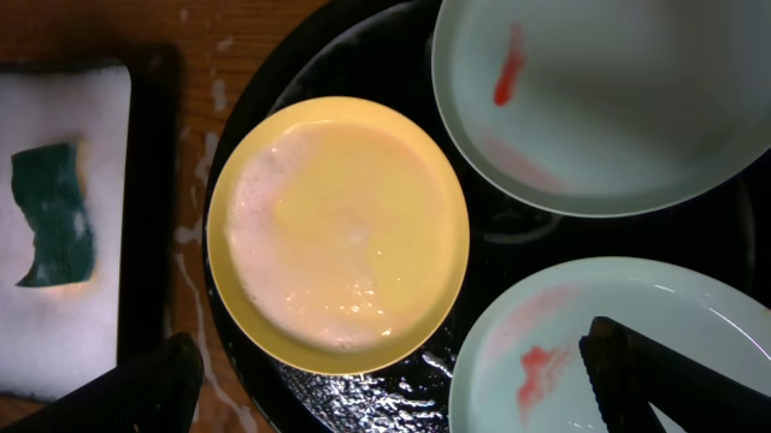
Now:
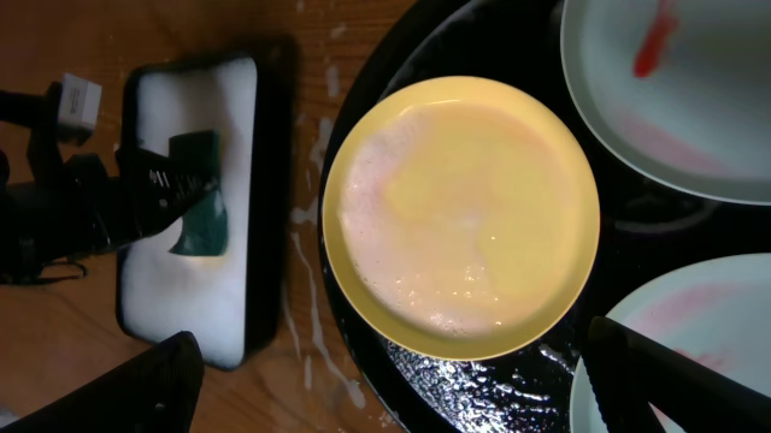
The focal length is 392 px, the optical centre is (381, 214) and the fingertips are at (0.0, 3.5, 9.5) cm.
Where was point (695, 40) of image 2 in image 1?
[539, 77]
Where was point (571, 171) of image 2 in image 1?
[445, 189]
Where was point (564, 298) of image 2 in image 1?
[441, 307]
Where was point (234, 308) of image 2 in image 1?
[104, 338]
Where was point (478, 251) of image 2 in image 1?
[365, 266]
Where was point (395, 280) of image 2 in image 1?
[285, 298]
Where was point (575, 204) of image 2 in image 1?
[449, 220]
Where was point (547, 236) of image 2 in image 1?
[426, 249]
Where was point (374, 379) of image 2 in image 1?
[264, 404]
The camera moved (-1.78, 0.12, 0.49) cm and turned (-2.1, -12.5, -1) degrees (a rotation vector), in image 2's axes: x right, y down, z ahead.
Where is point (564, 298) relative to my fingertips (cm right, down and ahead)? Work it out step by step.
Match in image 1: (441, 307)
Lens distortion: small
With the camera's turn undone = (441, 307) rotated by (2.1, 12.5, 1) degrees = (531, 299)
Disparity in x = 531 - 564 = -33 px
Pixels from centre = 531 - 381 = 150 px
Depth = (focal length * move right - pixels from centre * move ahead) / disparity = (392 * (-1.78) - 150 * 0.49) / (-33) = (-697.76 - 73.5) / (-33) = -771.26 / (-33) = 23.4 cm
Right of the camera = (x - centre x) * depth / focal length = (564 - 381) * 23.4 / 392 = 10.9 cm
Down from the camera = (y - centre y) * depth / focal length = (298 - 214) * 23.4 / 392 = 5.0 cm
Offset = (right, down, depth) - fingertips = (10.9, 5.0, 23.4) - (0.0, 3.5, 9.5) = (10.9, 1.5, 13.9) cm
Between the fingers? no
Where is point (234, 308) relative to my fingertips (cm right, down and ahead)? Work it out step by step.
Match in image 1: (104, 338)
Lens distortion: small, but the shift is too small to rely on once the turn is undone
Depth ~ 33.0 cm
Right of the camera ~ -12.5 cm
Down from the camera ~ 8.0 cm
Offset = (right, down, depth) - fingertips = (-12.5, 8.0, 33.0) - (0.0, 3.5, 9.5) = (-12.5, 4.5, 23.5) cm
Between the fingers? no
